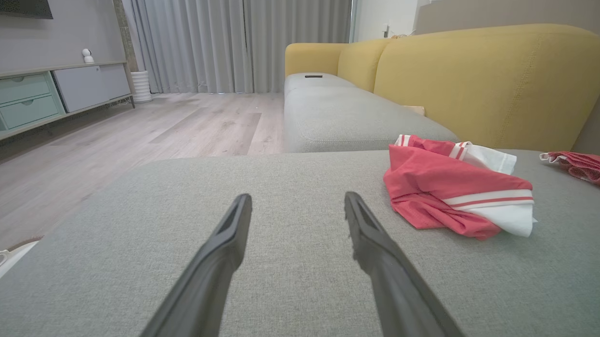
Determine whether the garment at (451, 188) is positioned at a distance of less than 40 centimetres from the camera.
yes
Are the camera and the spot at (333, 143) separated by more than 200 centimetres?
no
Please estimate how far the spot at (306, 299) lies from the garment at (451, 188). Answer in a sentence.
The spot at (306, 299) and the garment at (451, 188) are 21.2 centimetres apart.
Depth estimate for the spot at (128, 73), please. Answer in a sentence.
Seen from the camera, the spot at (128, 73) lies at a depth of 256.9 centimetres.
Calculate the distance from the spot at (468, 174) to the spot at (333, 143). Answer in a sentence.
In the real scene, the spot at (468, 174) and the spot at (333, 143) are separated by 47.0 centimetres, point to point.
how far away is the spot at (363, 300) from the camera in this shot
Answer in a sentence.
From the viewpoint of this photo, the spot at (363, 300) is 21.0 centimetres away.
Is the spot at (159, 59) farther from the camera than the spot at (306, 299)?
yes
